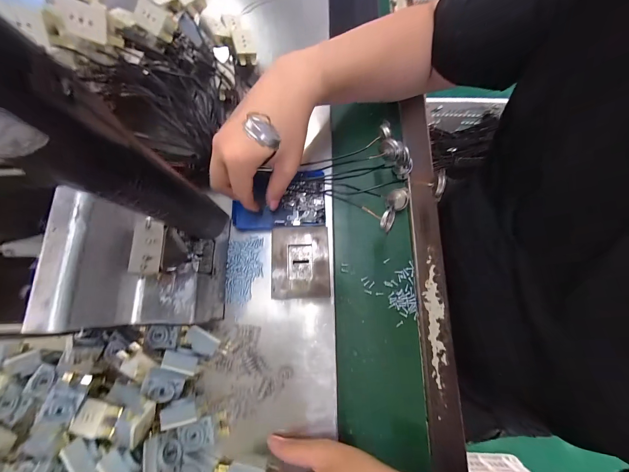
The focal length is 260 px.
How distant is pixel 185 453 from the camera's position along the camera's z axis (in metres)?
0.26

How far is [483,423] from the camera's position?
1.228 ft

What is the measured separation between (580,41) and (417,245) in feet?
0.76

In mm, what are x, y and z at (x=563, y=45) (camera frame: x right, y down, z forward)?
(215, -165, 229)

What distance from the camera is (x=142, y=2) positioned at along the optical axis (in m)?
0.29

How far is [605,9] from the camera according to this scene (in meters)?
0.20

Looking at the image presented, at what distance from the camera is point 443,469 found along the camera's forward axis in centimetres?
27.8

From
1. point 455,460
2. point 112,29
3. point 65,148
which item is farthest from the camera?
point 455,460

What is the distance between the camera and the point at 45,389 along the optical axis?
0.853ft

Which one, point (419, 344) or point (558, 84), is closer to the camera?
point (558, 84)

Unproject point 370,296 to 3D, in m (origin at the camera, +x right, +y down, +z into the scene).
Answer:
(0.069, 0.074, 0.327)

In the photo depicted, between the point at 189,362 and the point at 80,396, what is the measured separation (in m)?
0.10

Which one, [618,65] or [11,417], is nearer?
[618,65]

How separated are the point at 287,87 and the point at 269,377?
0.29 meters

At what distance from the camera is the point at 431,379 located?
11.99 inches

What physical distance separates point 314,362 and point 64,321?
21.9 centimetres

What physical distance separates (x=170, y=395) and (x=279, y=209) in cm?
22.9

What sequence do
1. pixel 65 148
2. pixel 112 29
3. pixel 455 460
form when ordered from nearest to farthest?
pixel 65 148
pixel 112 29
pixel 455 460

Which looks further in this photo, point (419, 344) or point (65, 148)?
point (419, 344)

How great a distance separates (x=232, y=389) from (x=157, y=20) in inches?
16.37

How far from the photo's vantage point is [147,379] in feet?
0.86

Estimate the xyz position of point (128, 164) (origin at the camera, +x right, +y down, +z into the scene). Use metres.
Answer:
(-0.094, -0.036, 0.133)

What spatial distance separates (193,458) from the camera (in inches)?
10.25
